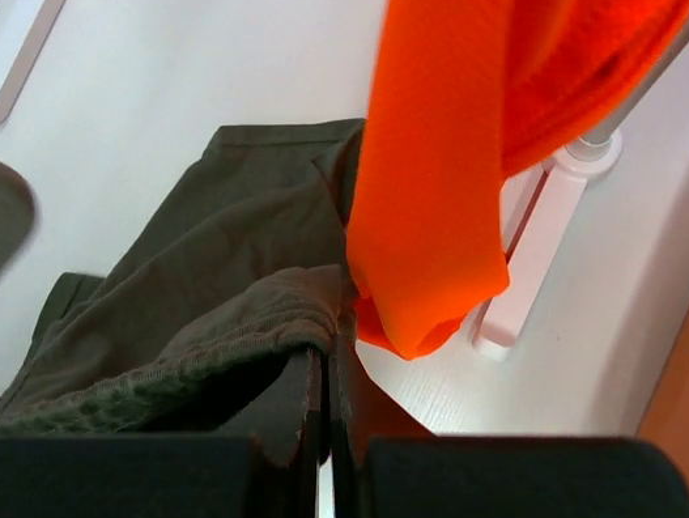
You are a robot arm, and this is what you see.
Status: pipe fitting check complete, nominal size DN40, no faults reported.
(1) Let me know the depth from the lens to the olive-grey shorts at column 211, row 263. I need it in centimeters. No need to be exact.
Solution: 41
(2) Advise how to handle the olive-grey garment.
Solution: Pinch a fold of the fabric firmly and lift it slowly so it doesn't snag.
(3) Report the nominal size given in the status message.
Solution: DN40
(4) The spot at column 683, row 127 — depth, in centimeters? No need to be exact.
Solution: 43
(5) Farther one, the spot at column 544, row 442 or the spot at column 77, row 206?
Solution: spot at column 77, row 206
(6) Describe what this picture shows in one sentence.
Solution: A dark gripper is at an olive-grey garment on a white surface, with bright orange fabric hanging beside it near a pale stand leg.
